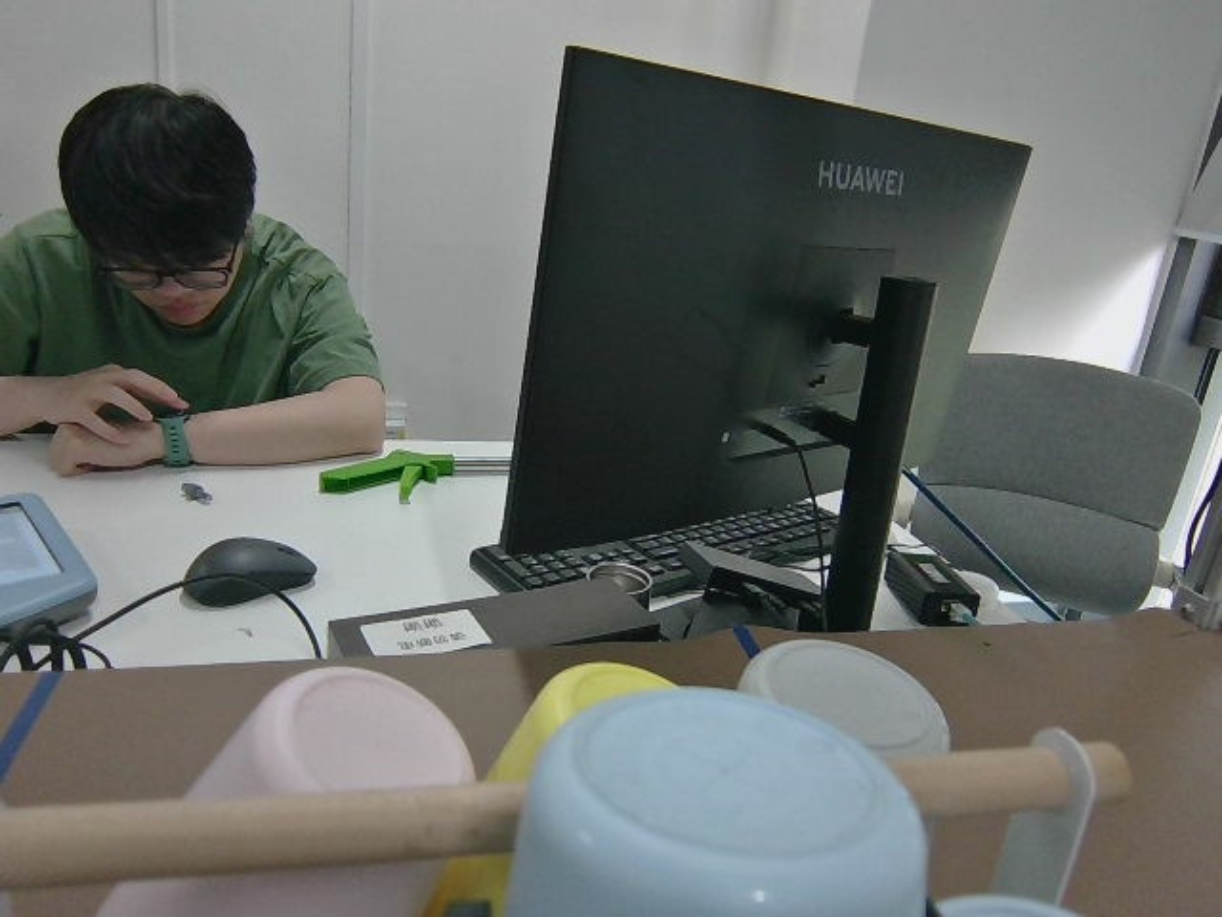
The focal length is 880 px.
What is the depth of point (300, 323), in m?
1.168
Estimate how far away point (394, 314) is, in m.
2.325
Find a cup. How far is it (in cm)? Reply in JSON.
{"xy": [631, 577], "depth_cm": 77.2}
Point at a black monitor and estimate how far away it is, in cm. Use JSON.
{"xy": [728, 214], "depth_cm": 58.2}
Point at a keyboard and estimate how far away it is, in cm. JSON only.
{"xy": [778, 535], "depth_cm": 97.1}
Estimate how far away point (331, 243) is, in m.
2.224
